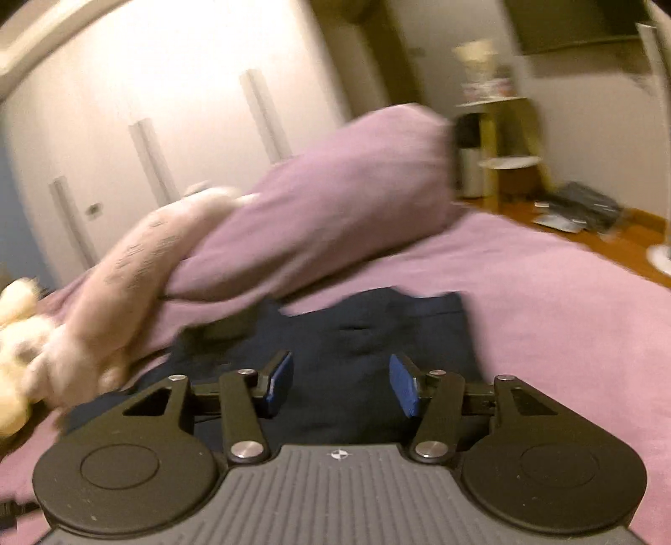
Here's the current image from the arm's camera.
Question: distance from camera to the spot at 263,159?
Answer: About 185.6 cm.

Question: For this image, determine the depth of the spot at 285,234.
Answer: About 50.0 cm.

Question: Quick sanity check: the spot at 403,71 more than 450 cm out from the camera?
Answer: Nope.

Question: Which is at less depth: the spot at 344,169 or the spot at 309,98?
Answer: The spot at 344,169.

